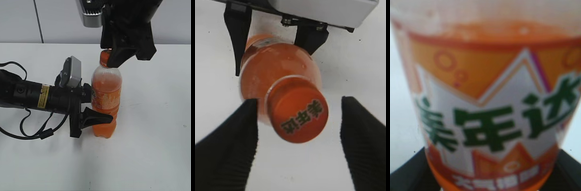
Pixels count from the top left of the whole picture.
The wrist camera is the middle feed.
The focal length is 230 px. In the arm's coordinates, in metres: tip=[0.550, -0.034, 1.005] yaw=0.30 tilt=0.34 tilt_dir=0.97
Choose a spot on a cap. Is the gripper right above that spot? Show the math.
Cap: at (297, 114)
Where the gripper would land: (301, 116)
Gap right in the picture ~ -0.004 m
Gap up in the picture ~ 0.005 m
Picture right, in the arm's axes = (cos(yaw), sin(yaw)) = (cos(0.30), sin(0.30)) = (0.955, 0.296)
Picture up, in the arm's axes = (-sin(yaw), cos(yaw)) = (-0.296, 0.955)
Move = gap right * picture right + gap up * picture up = -0.004 * (0.955, 0.296) + 0.005 * (-0.296, 0.955) = (-0.005, 0.004) m
Goal = tip + move = (0.550, -0.034) + (-0.005, 0.004) = (0.545, -0.030) m
Length of the move = sqrt((-0.005)**2 + 0.004**2) = 0.006 m
Lined up (within 0.02 m)? 0.006 < 0.02, so yes
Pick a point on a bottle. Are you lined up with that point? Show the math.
Bottle: at (279, 69)
Where the gripper would land: (301, 116)
Gap right in the picture ~ -0.006 m
Gap up in the picture ~ 0.021 m
Picture right, in the arm's axes = (cos(yaw), sin(yaw)) = (cos(0.30), sin(0.30)) = (0.955, 0.296)
Picture up, in the arm's axes = (-sin(yaw), cos(yaw)) = (-0.296, 0.955)
Move = gap right * picture right + gap up * picture up = -0.006 * (0.955, 0.296) + 0.021 * (-0.296, 0.955) = (-0.012, 0.018) m
Goal = tip + move = (0.550, -0.034) + (-0.012, 0.018) = (0.538, -0.016) m
Length of the move = sqrt((-0.012)**2 + 0.018**2) = 0.022 m
Lined up (within 0.02 m)? 0.022 >= 0.02, so no
